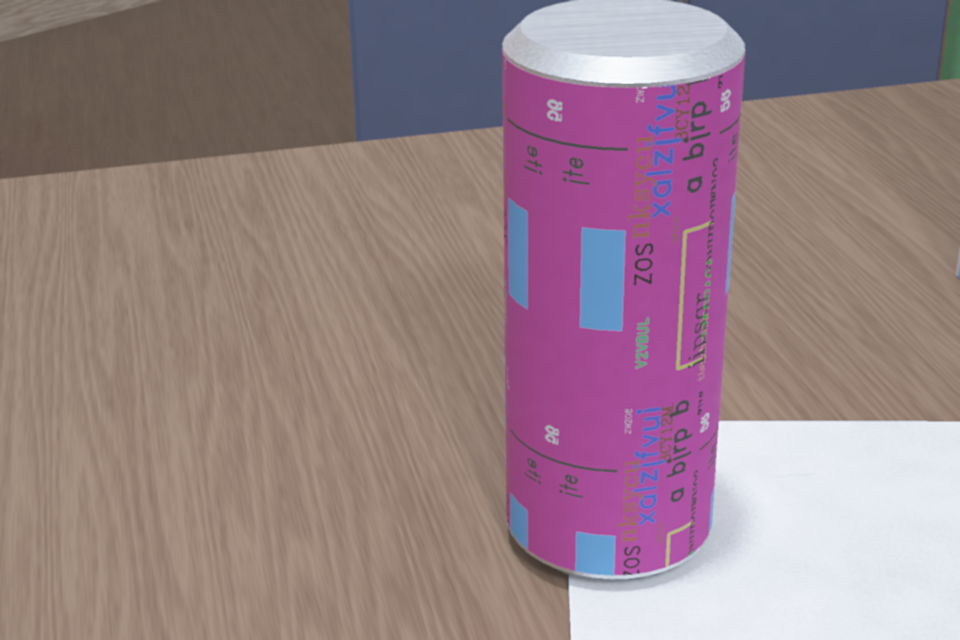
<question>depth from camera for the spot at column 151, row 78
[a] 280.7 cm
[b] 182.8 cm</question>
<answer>[a]</answer>
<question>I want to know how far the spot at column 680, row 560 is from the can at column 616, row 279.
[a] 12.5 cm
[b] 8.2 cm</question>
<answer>[b]</answer>
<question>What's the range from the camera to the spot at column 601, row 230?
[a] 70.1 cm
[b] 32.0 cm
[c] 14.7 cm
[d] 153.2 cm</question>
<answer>[b]</answer>
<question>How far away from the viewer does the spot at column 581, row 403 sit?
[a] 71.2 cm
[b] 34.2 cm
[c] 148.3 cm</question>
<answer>[b]</answer>
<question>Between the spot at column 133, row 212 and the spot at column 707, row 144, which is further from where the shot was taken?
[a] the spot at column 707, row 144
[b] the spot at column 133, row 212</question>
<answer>[b]</answer>
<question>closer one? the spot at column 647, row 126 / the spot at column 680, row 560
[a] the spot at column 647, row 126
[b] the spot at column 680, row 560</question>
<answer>[a]</answer>
